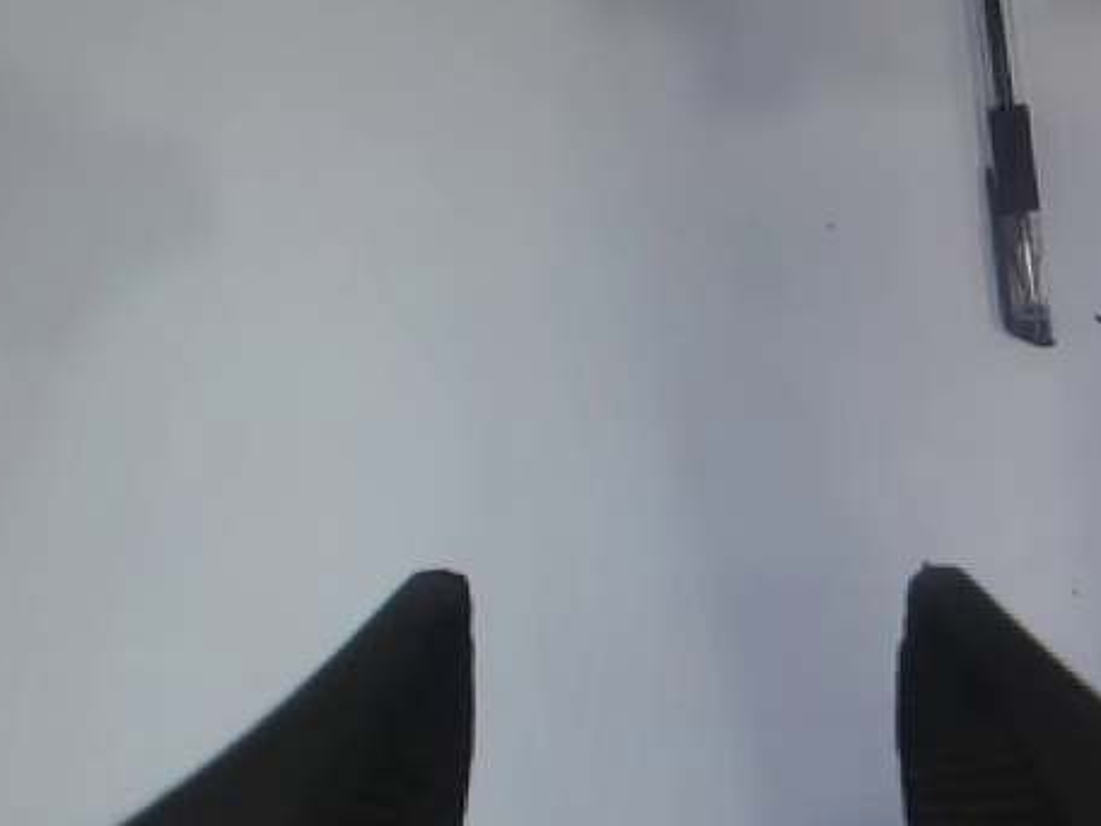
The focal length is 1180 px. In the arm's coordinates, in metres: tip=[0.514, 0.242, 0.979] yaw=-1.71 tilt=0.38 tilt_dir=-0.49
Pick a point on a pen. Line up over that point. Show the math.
Pen: at (1012, 163)
Going straight down, the gripper lands at: (575, 448)
Error right in the image ≈ 0.119 m
Error up in the image ≈ 0.079 m
Image right, in the arm's axes = (cos(yaw), sin(yaw)) = (cos(-1.71), sin(-1.71)) = (-0.139, -0.990)
Image up, in the arm's axes = (-sin(yaw), cos(yaw)) = (0.990, -0.139)
Move = error right × image right + error up × image up = 0.119 × (-0.139, -0.990) + 0.079 × (0.990, -0.139) = (0.062, -0.129) m
Target = tip + move = (0.514, 0.242) + (0.062, -0.129) = (0.576, 0.113) m
Distance to move = √(0.062² + (-0.129)²) = 0.143 m
Lined up before moving (within 0.02 m)? 0.143 ≥ 0.02, so no
